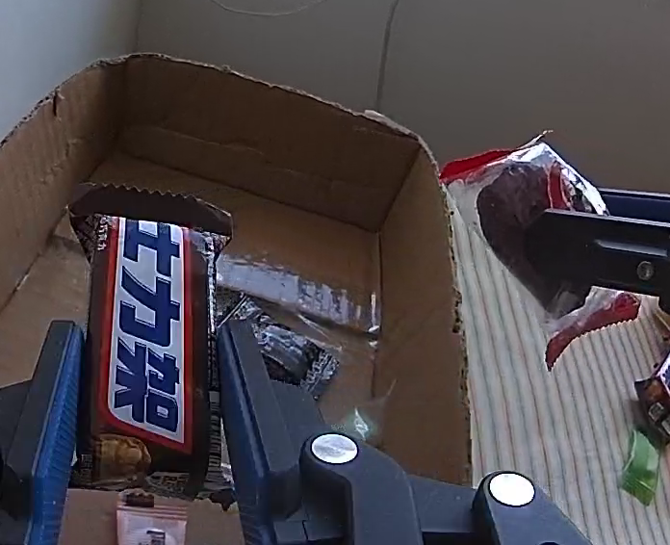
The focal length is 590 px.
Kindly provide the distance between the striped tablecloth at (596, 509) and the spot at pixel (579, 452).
Just about 3.2 centimeters.
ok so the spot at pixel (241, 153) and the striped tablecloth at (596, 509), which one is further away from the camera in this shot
The spot at pixel (241, 153) sits farther back.
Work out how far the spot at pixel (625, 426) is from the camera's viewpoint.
Estimated at 28.9 centimeters.
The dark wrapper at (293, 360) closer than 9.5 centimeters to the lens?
no
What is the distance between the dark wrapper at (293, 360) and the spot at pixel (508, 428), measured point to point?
Around 11.1 centimeters, point to point.
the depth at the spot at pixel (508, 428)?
Its depth is about 26.2 centimeters.
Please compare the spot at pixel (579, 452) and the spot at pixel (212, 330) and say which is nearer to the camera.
The nearer one is the spot at pixel (212, 330).
